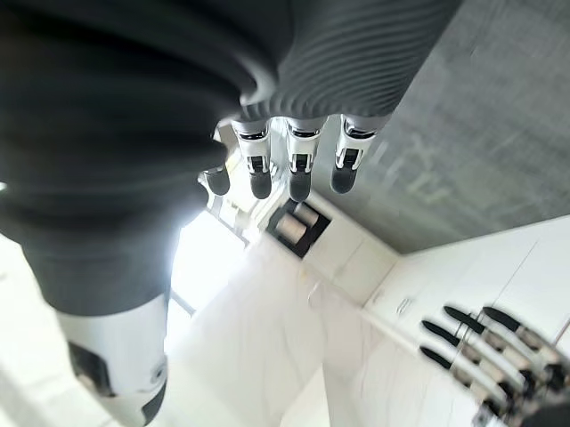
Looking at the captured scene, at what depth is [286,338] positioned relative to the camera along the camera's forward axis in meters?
1.878

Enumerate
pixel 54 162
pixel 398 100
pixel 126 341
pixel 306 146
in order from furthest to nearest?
pixel 306 146 > pixel 398 100 > pixel 126 341 > pixel 54 162

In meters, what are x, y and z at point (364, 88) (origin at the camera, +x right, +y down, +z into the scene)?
(0.030, -0.045, 0.089)

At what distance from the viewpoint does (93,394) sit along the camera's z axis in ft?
0.227

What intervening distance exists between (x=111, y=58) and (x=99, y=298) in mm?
44

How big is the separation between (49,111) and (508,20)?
1.039 metres

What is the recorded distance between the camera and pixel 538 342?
0.201m

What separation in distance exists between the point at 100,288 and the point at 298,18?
7.1 centimetres

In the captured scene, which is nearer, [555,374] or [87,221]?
[87,221]

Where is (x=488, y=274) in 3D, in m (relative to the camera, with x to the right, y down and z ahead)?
(0.880, 0.180, 1.143)

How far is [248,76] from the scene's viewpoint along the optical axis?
6.4 cm

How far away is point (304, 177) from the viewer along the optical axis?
0.193 meters

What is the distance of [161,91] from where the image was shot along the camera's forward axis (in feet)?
0.159

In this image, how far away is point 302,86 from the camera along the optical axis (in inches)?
3.43

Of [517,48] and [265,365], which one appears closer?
[517,48]

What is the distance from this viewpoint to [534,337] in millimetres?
204

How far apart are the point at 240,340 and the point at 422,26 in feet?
6.386

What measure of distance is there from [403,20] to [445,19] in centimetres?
1.5

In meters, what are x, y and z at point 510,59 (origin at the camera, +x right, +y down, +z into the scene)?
(0.648, -0.463, 0.751)

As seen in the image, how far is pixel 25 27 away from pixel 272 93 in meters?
0.056

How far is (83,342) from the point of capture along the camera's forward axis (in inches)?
2.41

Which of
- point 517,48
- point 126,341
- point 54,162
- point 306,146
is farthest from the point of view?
point 517,48

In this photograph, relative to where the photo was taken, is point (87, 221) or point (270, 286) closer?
point (87, 221)
